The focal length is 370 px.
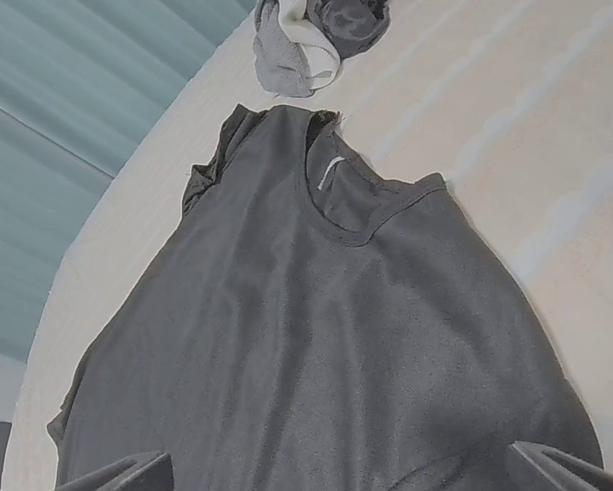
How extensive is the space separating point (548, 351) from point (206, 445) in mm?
230

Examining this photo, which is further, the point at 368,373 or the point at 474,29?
the point at 474,29

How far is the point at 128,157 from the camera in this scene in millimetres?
1690

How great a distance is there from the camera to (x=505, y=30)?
0.244 meters

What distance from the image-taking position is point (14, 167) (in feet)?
5.049

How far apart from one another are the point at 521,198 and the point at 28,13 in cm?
189.7

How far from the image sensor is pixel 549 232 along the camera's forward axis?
0.153 meters

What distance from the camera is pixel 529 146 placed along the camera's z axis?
7.24 inches

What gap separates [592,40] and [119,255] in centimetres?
76.9

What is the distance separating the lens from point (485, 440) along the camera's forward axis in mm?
126

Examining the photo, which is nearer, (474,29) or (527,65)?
(527,65)

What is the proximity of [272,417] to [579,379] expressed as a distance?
168 mm

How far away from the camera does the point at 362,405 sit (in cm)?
17.4

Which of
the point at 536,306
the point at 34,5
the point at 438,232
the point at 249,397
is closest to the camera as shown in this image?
the point at 536,306

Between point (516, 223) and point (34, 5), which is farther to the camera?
point (34, 5)

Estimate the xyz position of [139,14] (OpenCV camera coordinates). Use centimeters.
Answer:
(-70.5, -96.9, 134.7)

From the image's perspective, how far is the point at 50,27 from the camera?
1260mm

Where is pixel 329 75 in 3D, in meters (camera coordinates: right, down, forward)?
(0.025, -0.193, 0.399)

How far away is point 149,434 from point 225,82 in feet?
2.380

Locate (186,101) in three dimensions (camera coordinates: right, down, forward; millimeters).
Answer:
(-363, -435, 1061)

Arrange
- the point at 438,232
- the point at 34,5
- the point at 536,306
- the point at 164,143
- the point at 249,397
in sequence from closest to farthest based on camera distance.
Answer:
the point at 536,306
the point at 438,232
the point at 249,397
the point at 164,143
the point at 34,5

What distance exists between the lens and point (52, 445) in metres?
0.529

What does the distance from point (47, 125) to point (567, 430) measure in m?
1.996
